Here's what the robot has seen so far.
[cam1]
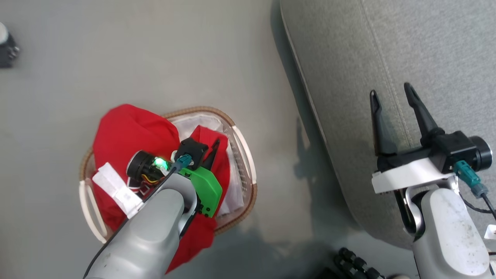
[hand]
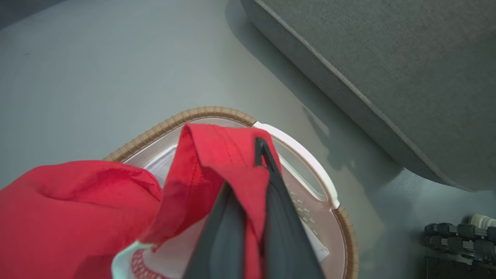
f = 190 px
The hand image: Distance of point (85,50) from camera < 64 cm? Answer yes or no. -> Yes.
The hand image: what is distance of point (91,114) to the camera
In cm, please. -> About 30.7 cm.
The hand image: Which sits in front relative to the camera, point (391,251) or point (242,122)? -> Point (242,122).
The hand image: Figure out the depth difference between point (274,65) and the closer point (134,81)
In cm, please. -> About 8.2 cm.
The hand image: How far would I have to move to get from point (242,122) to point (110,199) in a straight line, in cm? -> About 13.5 cm.
